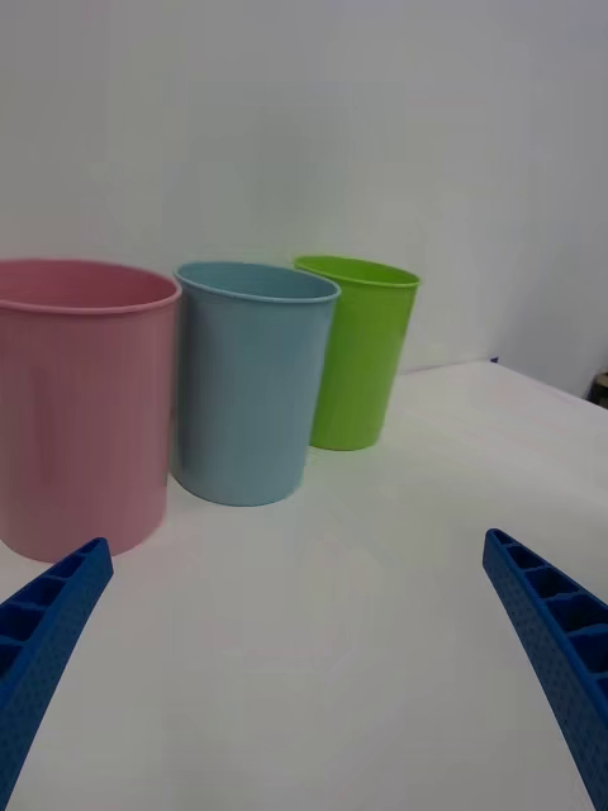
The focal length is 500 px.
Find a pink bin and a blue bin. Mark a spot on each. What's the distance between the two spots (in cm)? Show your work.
Pink bin: at (88, 375), depth ≈ 35.5 cm
Blue bin: at (250, 364), depth ≈ 46.0 cm
Difference in the image plane ≈ 10.7 cm
Depth difference = 46.0 − 35.5 = 10.5 cm
Total distance = √(difference in the image plane² + depth difference²) = √(10.7² + 10.5²) = 15.0 cm
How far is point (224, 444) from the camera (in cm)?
49.8
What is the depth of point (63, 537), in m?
0.410
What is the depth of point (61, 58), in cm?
44.2
